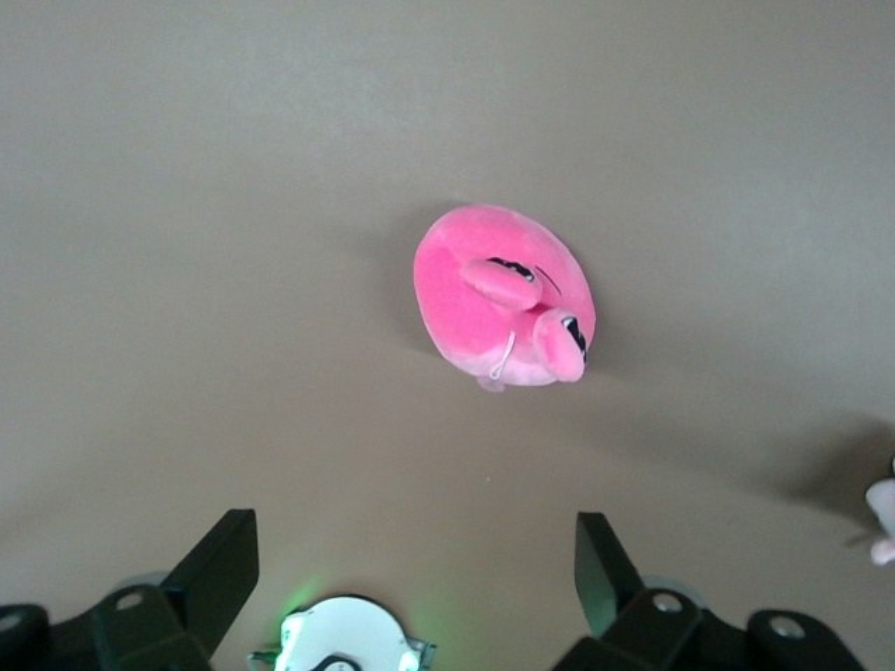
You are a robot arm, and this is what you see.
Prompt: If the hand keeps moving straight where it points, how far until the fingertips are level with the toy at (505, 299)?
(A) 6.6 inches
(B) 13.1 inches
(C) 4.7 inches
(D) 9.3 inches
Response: (D)

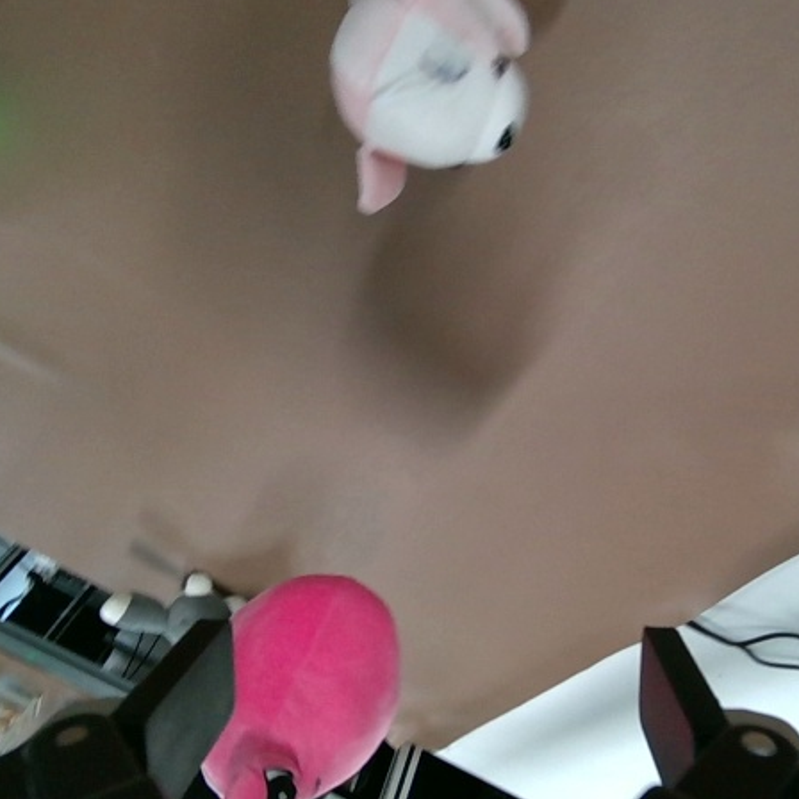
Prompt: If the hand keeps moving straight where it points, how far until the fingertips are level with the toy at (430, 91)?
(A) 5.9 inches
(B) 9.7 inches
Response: (B)

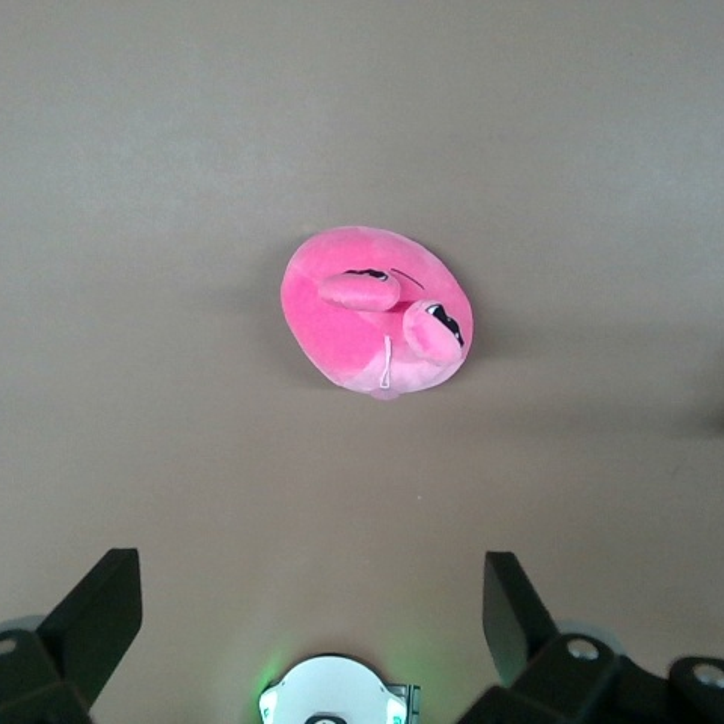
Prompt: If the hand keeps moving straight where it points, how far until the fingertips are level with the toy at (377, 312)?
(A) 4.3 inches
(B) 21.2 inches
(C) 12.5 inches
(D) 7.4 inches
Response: (C)

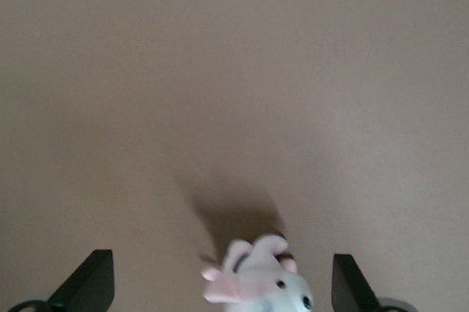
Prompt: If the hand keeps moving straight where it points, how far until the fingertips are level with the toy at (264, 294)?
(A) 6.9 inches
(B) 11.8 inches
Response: (B)

